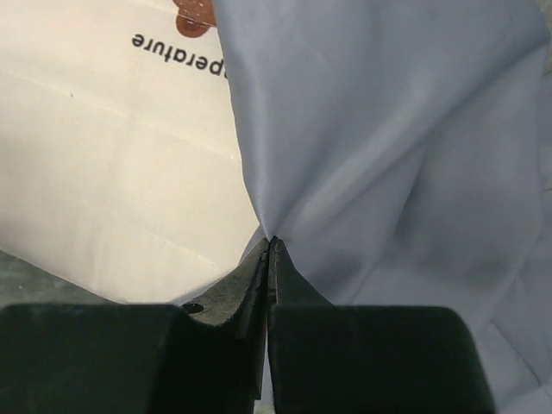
Q1. What is the depth value of the pillowcase located at x=388, y=129 in centimeters? A rough figure will do. Tell me briefly.
A1. The pillowcase located at x=388, y=129 sits about 19 centimetres away.

Q2. Estimate how far from the lens the spot at pixel x=84, y=283 is. (Unit: centimeters) A rough figure will do. Tell me briefly.
A2. Roughly 25 centimetres.

Q3. Give the depth of the spot at pixel x=213, y=169 relative to the camera. (Unit: centimeters) A rough figure will do. Tell me briefly.
A3. 21 centimetres from the camera.

